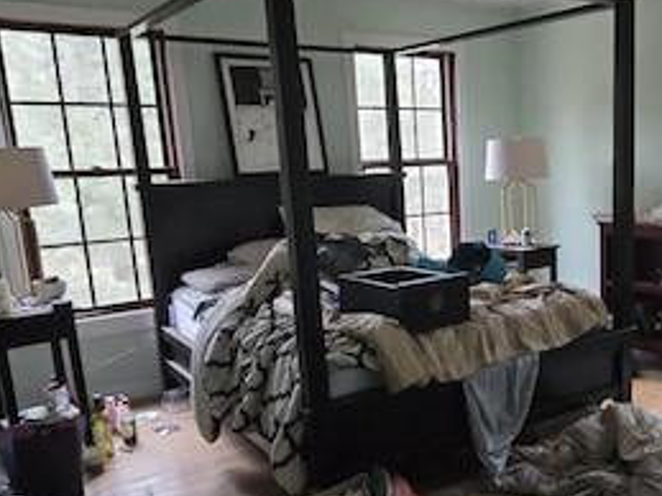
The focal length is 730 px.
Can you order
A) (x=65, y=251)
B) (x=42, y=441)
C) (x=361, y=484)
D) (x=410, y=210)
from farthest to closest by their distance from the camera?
(x=410, y=210) → (x=65, y=251) → (x=42, y=441) → (x=361, y=484)

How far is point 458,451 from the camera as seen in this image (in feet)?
9.75

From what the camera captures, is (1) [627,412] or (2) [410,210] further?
(2) [410,210]

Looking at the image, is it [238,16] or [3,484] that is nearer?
[3,484]

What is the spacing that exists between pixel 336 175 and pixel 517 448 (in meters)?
2.38

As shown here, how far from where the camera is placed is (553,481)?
9.11 ft

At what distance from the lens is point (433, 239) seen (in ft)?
18.4

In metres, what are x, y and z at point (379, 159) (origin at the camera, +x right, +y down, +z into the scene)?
(0.38, -0.60, 5.19)

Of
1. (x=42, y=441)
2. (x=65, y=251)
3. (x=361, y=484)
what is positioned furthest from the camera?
(x=65, y=251)

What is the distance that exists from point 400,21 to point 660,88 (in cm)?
184

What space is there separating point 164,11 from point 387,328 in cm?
162

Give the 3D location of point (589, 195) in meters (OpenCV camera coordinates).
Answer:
(1.90, -0.40, 5.09)

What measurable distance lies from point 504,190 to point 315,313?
11.0 ft

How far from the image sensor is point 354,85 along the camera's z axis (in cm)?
505

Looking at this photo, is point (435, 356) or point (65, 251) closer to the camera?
point (435, 356)

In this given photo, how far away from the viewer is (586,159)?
16.7 ft

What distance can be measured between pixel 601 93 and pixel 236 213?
2.60 meters

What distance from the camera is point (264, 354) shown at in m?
3.04

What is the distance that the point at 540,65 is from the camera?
5.42 meters

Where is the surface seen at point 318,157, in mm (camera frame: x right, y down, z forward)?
(-24, -570, 4904)

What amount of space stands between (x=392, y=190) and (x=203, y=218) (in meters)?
1.19

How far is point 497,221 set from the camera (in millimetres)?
5625

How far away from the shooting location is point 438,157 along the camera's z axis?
5521 millimetres
